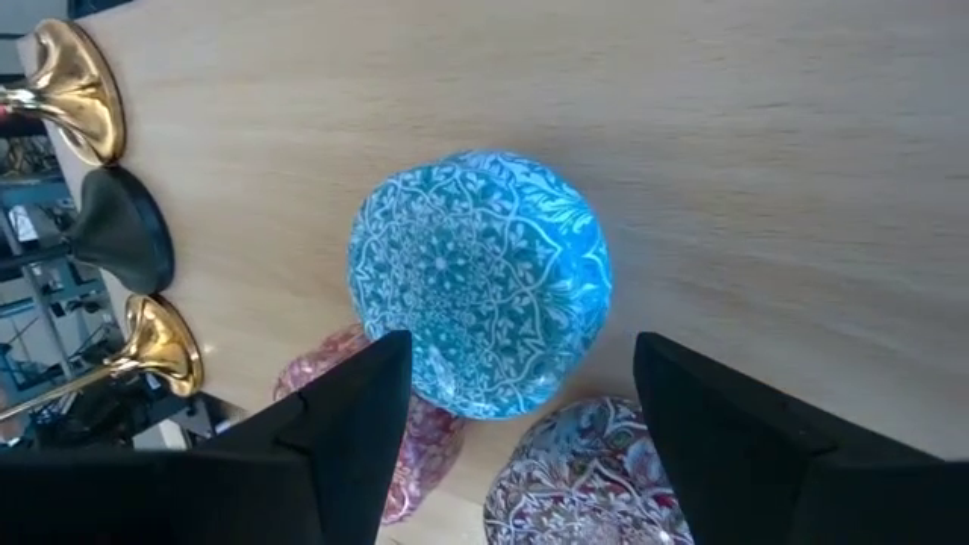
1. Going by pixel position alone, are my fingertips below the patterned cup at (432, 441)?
No
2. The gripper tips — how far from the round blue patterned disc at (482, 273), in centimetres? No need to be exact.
2 centimetres
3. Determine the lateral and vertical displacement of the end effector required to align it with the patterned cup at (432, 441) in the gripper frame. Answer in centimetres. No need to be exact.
Left by 3 centimetres, down by 5 centimetres
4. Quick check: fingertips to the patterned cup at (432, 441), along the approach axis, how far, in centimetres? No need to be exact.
3 centimetres
